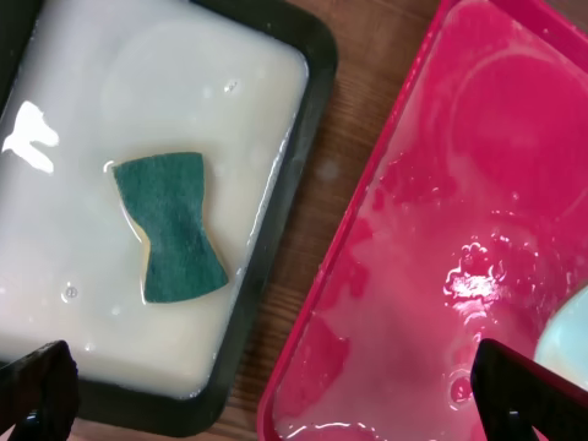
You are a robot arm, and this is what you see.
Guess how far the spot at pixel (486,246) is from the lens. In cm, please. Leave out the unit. 33.1
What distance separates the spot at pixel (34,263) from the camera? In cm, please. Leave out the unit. 23.8
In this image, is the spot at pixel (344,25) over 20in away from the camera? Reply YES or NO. NO
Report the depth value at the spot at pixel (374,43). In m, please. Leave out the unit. 0.295
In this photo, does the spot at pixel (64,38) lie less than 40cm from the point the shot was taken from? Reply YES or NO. YES
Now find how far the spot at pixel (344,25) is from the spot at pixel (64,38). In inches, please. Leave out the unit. 7.4
